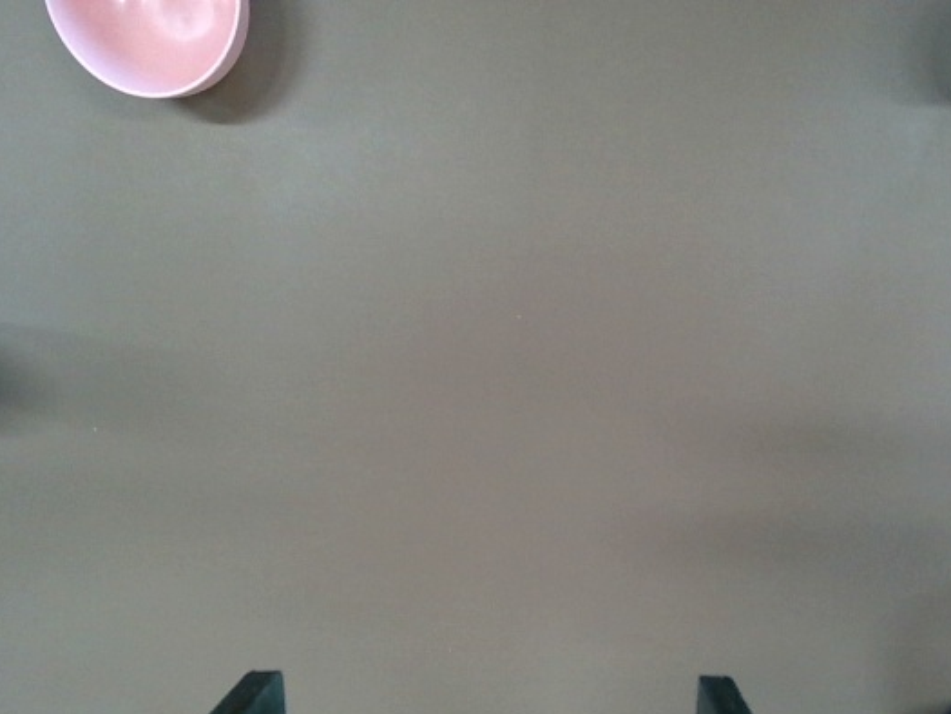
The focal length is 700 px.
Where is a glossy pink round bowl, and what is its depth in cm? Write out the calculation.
Location: (154, 49)
Edge pixels: (67, 48), (241, 48)
Size in pixels = 241 - 67 = 174 px
Real size ≈ 11.7 cm
Depth = focal length * real size / size in pixels = 700 * 11.7 / 174 = 47.1 cm
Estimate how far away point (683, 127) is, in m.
0.525
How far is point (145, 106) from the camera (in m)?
0.537
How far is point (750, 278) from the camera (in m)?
0.552
